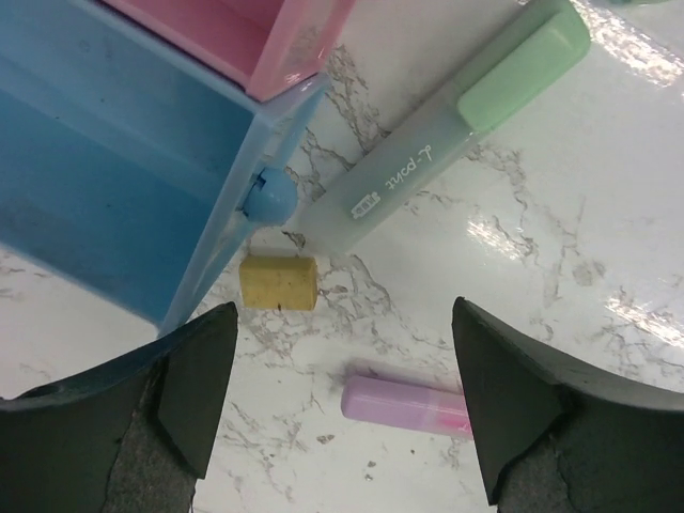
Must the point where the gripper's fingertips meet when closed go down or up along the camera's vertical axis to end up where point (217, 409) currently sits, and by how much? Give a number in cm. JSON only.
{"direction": "down", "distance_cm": 2.7}

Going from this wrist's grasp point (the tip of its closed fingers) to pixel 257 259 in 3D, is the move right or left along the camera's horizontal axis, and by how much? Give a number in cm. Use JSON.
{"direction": "left", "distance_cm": 3.9}

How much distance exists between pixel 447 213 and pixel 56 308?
0.204 meters

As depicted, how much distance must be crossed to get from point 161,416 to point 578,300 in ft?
0.572

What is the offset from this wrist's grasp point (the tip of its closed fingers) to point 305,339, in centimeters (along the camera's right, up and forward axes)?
(-2.0, -2.2, 6.2)

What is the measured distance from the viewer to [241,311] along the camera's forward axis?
0.207 meters

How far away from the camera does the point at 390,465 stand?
0.249m

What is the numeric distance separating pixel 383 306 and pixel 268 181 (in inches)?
4.00

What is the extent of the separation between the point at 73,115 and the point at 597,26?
0.192 metres

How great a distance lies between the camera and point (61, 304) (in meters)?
0.216

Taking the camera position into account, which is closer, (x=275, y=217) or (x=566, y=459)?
(x=566, y=459)

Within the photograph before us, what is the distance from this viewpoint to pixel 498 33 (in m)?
0.142

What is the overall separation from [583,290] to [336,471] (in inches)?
6.98

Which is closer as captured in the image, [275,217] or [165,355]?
[165,355]

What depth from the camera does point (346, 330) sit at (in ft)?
0.677

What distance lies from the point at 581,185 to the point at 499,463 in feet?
0.372

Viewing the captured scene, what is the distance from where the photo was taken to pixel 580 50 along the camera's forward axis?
5.15 inches

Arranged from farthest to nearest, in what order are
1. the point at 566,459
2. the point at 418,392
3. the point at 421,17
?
the point at 418,392
the point at 421,17
the point at 566,459

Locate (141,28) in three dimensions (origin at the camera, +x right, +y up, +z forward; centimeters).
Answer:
(-4.1, 4.6, 8.2)

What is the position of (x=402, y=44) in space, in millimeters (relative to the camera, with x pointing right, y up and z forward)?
(19, 75, 147)

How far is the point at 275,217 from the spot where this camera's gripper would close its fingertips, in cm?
4.5

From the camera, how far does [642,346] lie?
19.5cm

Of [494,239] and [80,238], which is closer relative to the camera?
[80,238]

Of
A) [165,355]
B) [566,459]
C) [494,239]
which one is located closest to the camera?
[566,459]

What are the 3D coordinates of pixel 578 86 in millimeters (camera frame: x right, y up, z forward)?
(82, 61, 148)

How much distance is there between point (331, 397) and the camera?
0.747ft

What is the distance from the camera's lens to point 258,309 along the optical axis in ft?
0.674
